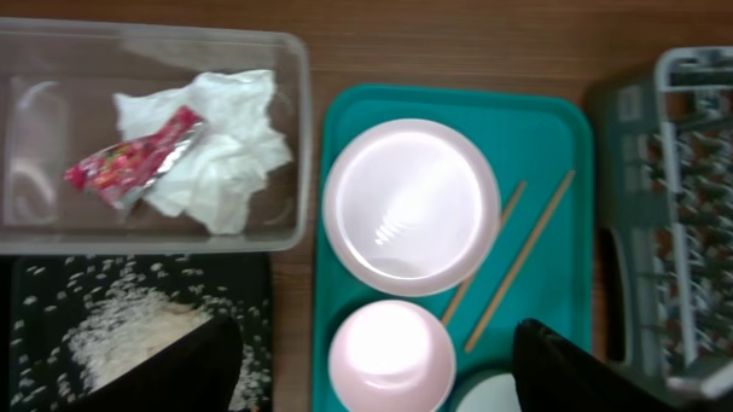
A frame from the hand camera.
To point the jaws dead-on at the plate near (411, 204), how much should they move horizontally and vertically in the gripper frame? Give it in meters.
0.035 meters to the right, then 0.126 meters down

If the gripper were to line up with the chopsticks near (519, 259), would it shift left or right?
right

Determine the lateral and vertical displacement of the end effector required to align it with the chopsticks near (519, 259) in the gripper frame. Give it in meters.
0.158 meters to the right, then 0.186 meters down

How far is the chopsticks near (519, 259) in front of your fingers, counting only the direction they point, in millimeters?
295 millimeters

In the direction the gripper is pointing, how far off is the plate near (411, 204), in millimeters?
312 millimeters

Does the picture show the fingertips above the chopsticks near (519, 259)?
no

